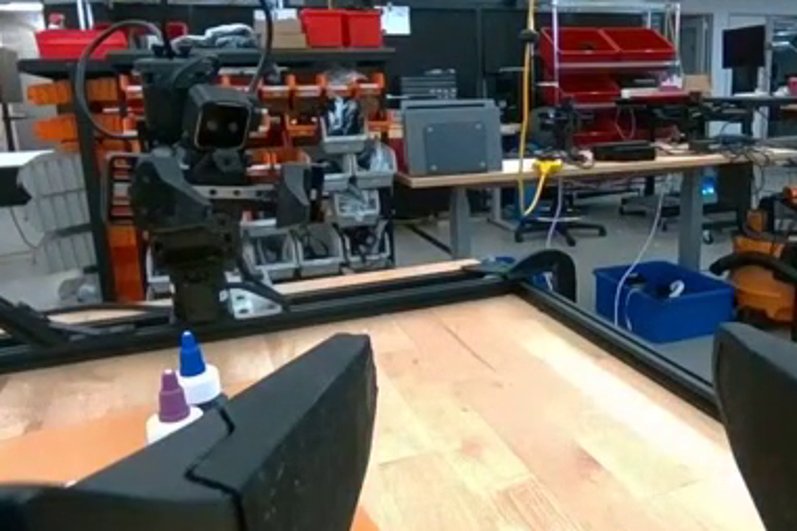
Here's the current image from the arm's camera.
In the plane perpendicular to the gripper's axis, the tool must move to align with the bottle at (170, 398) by nineteen centimetres to the left and seventeen centimetres down.
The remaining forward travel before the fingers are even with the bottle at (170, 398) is twenty-three centimetres.
